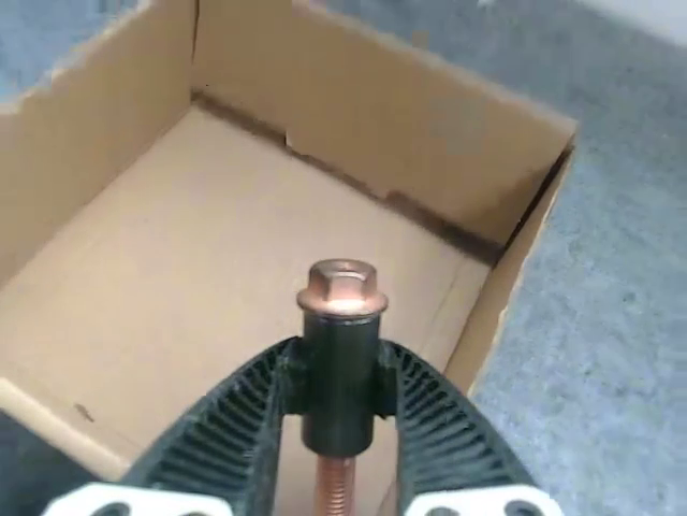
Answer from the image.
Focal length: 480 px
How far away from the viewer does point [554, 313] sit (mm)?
189 mm.
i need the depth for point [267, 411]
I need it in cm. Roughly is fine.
10 cm.
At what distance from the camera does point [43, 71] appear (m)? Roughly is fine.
0.22 m.
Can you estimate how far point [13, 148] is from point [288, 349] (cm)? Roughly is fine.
11 cm.
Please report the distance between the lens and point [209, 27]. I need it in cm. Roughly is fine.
19 cm.
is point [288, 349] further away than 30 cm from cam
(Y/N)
N.
